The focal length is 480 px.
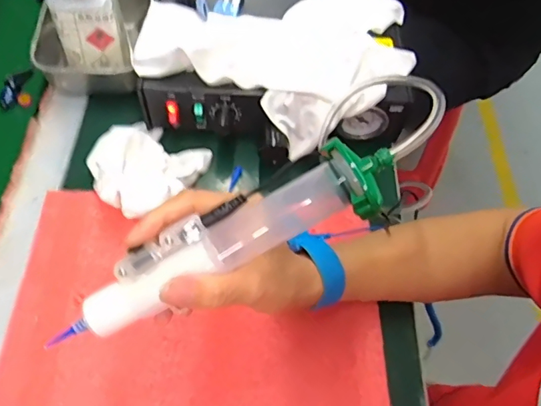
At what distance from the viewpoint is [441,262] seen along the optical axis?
34.9 centimetres

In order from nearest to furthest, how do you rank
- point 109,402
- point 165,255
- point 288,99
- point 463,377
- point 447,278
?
point 165,255, point 109,402, point 447,278, point 288,99, point 463,377

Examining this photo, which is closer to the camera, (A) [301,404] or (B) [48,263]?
(A) [301,404]

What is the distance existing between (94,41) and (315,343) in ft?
1.017

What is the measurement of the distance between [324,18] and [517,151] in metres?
1.314

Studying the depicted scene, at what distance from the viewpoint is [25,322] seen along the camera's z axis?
0.345 metres

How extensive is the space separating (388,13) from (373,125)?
4.46 inches

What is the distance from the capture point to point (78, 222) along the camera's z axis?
389 millimetres

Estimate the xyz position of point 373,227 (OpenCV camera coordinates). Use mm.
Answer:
(85, 20, 401)

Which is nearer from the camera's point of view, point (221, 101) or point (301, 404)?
point (301, 404)

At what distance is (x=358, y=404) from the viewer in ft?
1.083

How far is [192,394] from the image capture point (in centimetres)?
32.8

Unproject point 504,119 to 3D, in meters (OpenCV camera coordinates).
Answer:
(0.751, -0.267, 1.548)

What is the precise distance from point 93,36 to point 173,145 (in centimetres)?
11.4

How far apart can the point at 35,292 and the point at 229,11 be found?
299 mm

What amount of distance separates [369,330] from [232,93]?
22.2cm

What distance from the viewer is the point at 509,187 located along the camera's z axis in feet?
4.147

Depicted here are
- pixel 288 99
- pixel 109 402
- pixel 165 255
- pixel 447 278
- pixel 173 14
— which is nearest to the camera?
pixel 165 255

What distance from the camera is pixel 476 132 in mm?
1286

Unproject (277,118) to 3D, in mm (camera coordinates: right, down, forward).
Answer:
(6, -73, 416)

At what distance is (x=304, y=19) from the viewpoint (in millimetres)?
454

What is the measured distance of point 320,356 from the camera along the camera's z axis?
1.126ft
